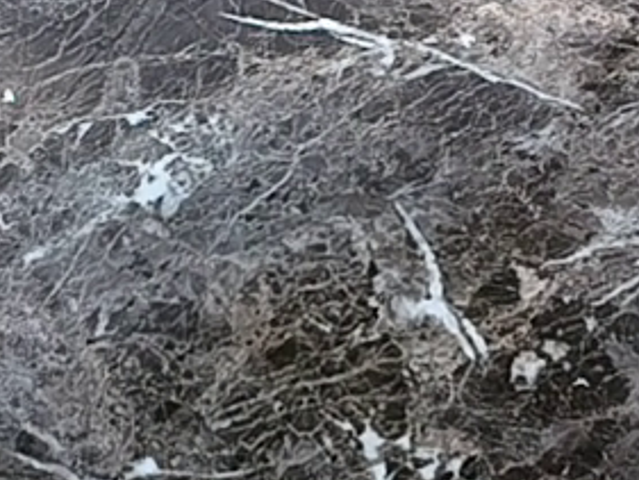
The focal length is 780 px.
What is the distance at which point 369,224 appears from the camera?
0.31 meters

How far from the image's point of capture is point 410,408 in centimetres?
27.3

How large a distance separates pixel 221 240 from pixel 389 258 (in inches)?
2.55

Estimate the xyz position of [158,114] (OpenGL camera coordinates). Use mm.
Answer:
(-68, 53, -322)

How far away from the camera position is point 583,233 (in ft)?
1.03

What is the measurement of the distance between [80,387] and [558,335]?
0.18 metres

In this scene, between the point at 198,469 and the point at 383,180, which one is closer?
the point at 198,469

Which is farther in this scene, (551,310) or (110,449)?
(551,310)

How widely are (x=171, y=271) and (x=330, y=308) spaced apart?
0.201 feet

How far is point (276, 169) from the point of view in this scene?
0.31m

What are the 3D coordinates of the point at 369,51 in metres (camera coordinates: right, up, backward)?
(0.022, 0.086, -0.347)

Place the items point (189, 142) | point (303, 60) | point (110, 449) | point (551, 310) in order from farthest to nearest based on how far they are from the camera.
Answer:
point (303, 60) → point (189, 142) → point (551, 310) → point (110, 449)

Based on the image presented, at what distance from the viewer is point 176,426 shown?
262 millimetres

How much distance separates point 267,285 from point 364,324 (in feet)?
0.13

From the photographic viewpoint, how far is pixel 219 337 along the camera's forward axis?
0.916 ft

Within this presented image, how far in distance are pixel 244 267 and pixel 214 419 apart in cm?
5.9

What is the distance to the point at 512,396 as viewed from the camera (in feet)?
0.91

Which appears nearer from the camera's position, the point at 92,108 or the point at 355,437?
the point at 355,437

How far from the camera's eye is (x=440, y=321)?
0.29 m

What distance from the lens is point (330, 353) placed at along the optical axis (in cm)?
28.0

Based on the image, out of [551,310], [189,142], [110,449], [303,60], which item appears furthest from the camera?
[303,60]

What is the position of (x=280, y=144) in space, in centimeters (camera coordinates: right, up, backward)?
(-1.6, 3.9, -32.0)

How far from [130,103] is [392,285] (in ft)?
0.44
